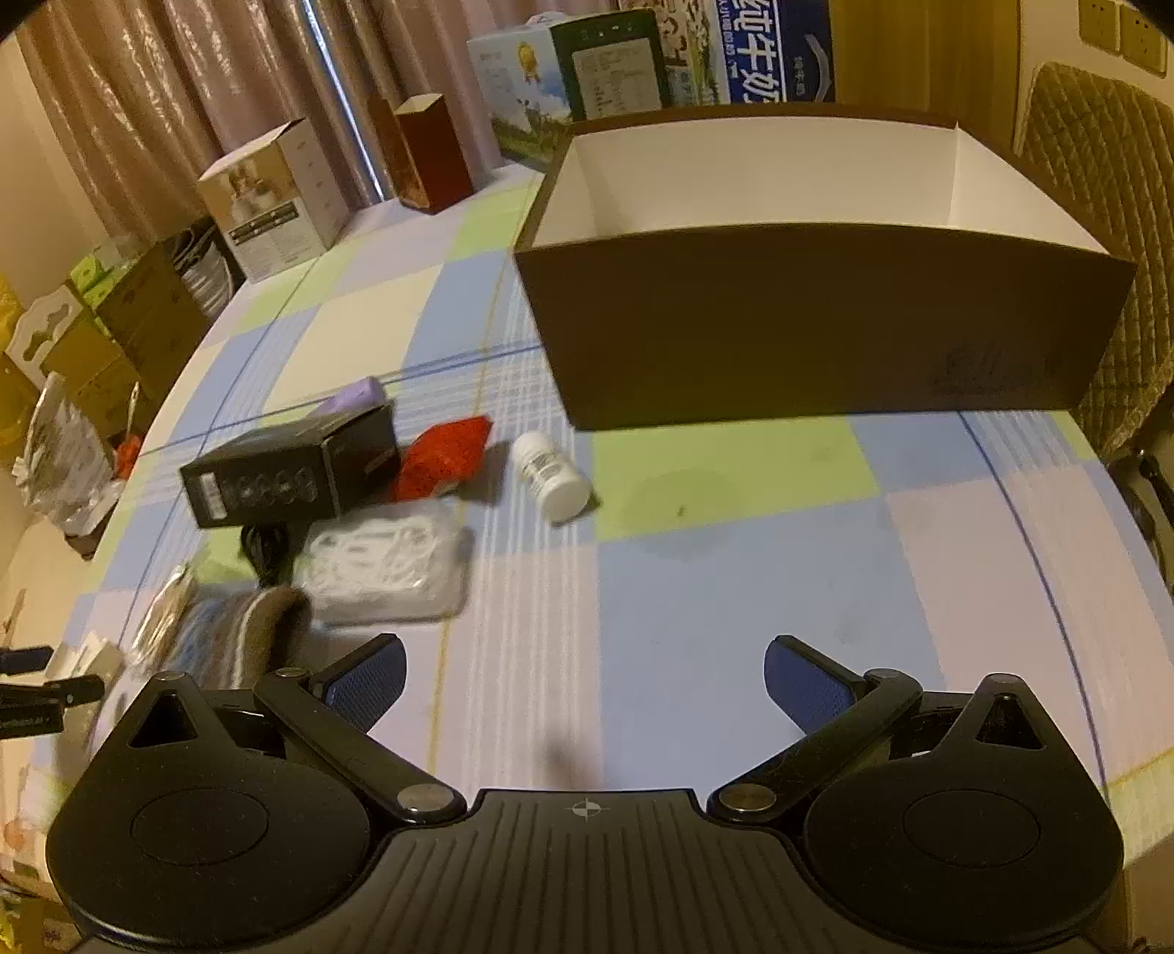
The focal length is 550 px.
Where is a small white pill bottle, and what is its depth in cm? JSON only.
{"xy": [560, 492], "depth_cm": 27.0}
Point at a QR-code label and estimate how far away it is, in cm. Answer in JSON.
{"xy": [213, 501], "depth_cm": 28.2}
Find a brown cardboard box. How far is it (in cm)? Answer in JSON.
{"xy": [719, 263], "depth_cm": 22.2}
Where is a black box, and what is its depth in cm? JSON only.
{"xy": [312, 468], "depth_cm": 26.1}
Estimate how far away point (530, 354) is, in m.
0.382
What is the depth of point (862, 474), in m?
0.264
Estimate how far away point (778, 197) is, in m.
0.401
